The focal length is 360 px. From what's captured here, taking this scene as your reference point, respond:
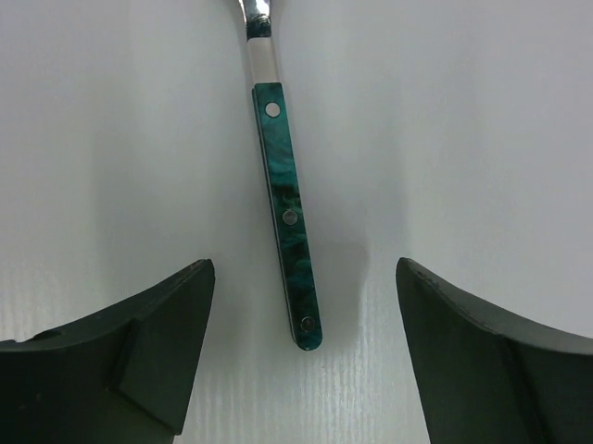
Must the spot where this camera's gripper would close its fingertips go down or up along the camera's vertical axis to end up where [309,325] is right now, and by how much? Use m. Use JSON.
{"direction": "down", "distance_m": 0.024}

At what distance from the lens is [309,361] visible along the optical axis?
15.7cm

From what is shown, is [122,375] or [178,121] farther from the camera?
[178,121]

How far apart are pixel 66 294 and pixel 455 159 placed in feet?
0.59

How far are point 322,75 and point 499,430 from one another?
0.478ft

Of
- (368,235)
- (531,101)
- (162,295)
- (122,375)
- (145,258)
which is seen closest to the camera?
(122,375)

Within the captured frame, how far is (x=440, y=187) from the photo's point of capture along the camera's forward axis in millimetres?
174

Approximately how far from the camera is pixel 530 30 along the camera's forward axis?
0.624ft

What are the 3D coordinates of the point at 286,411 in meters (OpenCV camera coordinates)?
(-0.006, 0.081, 0.154)

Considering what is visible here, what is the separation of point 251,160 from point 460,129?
4.10 inches

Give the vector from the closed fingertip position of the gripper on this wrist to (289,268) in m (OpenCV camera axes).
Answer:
(-0.006, 0.000, 0.001)

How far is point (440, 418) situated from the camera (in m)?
0.10

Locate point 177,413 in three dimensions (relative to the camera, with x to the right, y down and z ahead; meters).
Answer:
(-0.038, 0.059, 0.110)

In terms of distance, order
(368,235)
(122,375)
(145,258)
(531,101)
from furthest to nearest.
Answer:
(531,101), (368,235), (145,258), (122,375)

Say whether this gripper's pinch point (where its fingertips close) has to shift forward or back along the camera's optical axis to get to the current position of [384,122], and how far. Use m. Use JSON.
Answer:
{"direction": "forward", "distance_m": 0.020}

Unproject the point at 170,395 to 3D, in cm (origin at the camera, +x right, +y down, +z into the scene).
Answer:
(-3.8, 5.1, 10.5)

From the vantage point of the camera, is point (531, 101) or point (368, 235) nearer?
point (368, 235)

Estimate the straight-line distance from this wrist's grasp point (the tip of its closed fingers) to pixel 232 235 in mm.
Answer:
33

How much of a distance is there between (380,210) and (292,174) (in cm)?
4.5

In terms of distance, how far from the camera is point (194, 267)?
134 mm

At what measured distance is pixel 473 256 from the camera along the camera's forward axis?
177mm

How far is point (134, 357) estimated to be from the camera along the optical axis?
83 millimetres

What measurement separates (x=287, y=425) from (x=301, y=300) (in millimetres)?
55

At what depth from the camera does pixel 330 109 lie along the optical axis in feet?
0.54

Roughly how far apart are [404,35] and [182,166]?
4.82 inches

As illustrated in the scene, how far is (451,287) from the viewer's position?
11.0 cm
